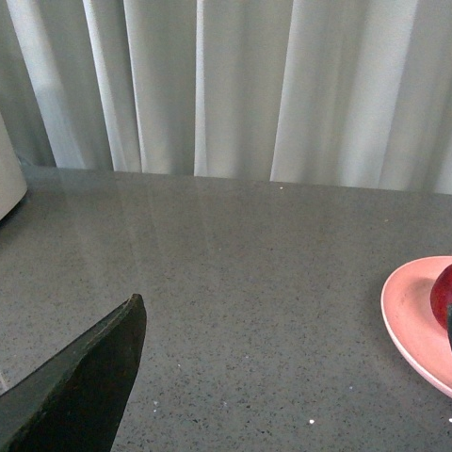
sideways move needed to align with the plate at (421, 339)?
a. 165 mm right
b. 165 mm left

a.

distance camera the plate
a. 588 mm
b. 398 mm

b.

